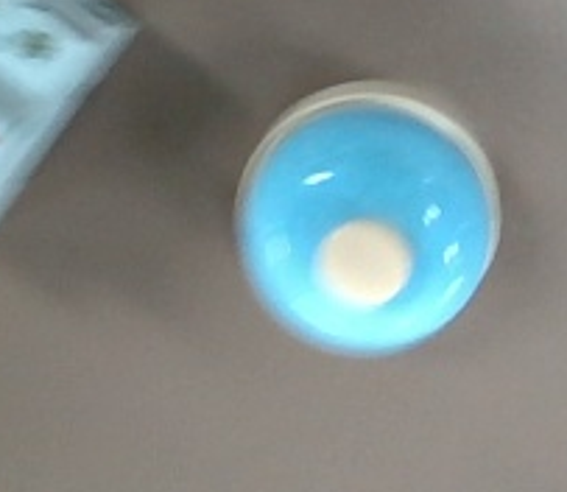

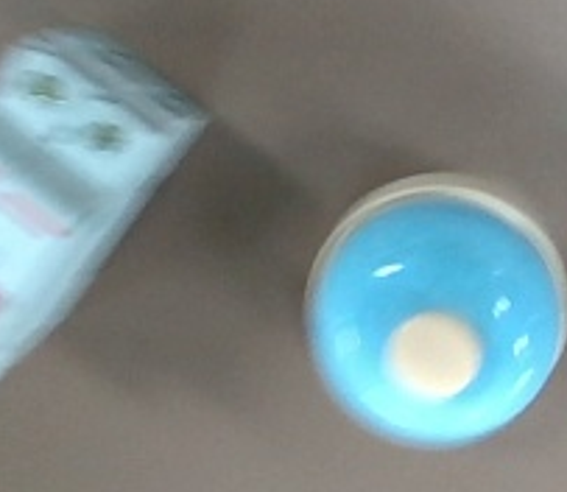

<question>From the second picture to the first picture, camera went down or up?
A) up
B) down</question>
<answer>B</answer>
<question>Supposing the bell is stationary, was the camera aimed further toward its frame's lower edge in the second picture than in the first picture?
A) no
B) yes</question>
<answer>A</answer>
